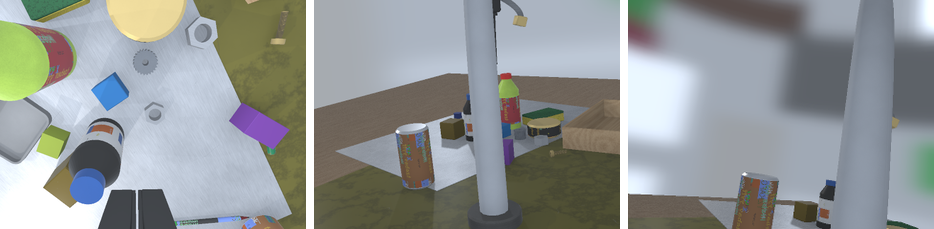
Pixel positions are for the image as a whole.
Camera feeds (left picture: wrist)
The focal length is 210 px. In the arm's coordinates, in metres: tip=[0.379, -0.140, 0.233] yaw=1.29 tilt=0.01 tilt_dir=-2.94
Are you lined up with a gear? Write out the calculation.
Gear: pixel (147, 67)
Going straight down, the gripper lands at: (136, 101)
Offset right in the picture ~ 0.013 m
Offset up in the picture ~ 0.048 m
Picture right, in the arm's axes = (cos(yaw), sin(yaw)) = (cos(1.29), sin(1.29)) = (0.277, 0.961)
Picture up, in the arm's axes = (-sin(yaw), cos(yaw)) = (-0.961, 0.277)
Move = offset right * picture right + offset up * picture up = 0.013 * (0.277, 0.961) + 0.048 * (-0.961, 0.277) = (-0.043, 0.026) m
Goal = tip + move = (0.379, -0.140) + (-0.043, 0.026) = (0.336, -0.114) m
Distance to move = sqrt((-0.043)**2 + 0.026**2) = 0.050 m
Lined up (within 0.02 m)? 0.050 >= 0.02, so no
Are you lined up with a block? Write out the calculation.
Block: pixel (110, 91)
Going straight down, the gripper lands at: (136, 101)
Offset right in the picture ~ -0.031 m
Offset up in the picture ~ 0.020 m
Picture right, in the arm's axes = (cos(yaw), sin(yaw)) = (cos(1.29), sin(1.29)) = (0.277, 0.961)
Picture up, in the arm's axes = (-sin(yaw), cos(yaw)) = (-0.961, 0.277)
Move = offset right * picture right + offset up * picture up = -0.031 * (0.277, 0.961) + 0.020 * (-0.961, 0.277) = (-0.028, -0.024) m
Goal = tip + move = (0.379, -0.140) + (-0.028, -0.024) = (0.351, -0.164) m
Distance to move = sqrt((-0.028)**2 + (-0.024)**2) = 0.037 m
Lined up (within 0.02 m)? 0.037 >= 0.02, so no
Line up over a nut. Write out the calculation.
Nut: pixel (156, 118)
Going straight down, the gripper lands at: (136, 101)
Offset right in the picture ~ 0.027 m
Offset up in the picture ~ -0.024 m
Picture right, in the arm's axes = (cos(yaw), sin(yaw)) = (cos(1.29), sin(1.29)) = (0.277, 0.961)
Picture up, in the arm's axes = (-sin(yaw), cos(yaw)) = (-0.961, 0.277)
Move = offset right * picture right + offset up * picture up = 0.027 * (0.277, 0.961) + (-0.024) * (-0.961, 0.277) = (0.031, 0.019) m
Goal = tip + move = (0.379, -0.140) + (0.031, 0.019) = (0.410, -0.121) m
Distance to move = sqrt(0.031**2 + 0.019**2) = 0.036 m
Lined up to begin with (within 0.02 m)? 0.036 >= 0.02, so no
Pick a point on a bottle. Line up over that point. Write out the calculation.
Bottle: pixel (96, 160)
Going straight down, the gripper lands at: (136, 101)
Offset right in the picture ~ -0.039 m
Offset up in the picture ~ -0.033 m
Picture right, in the arm's axes = (cos(yaw), sin(yaw)) = (cos(1.29), sin(1.29)) = (0.277, 0.961)
Picture up, in the arm's axes = (-sin(yaw), cos(yaw)) = (-0.961, 0.277)
Move = offset right * picture right + offset up * picture up = -0.039 * (0.277, 0.961) + (-0.033) * (-0.961, 0.277) = (0.021, -0.047) m
Goal = tip + move = (0.379, -0.140) + (0.021, -0.047) = (0.400, -0.187) m
Distance to move = sqrt(0.021**2 + (-0.047)**2) = 0.051 m
Lined up to begin with (within 0.02 m)? 0.051 >= 0.02, so no
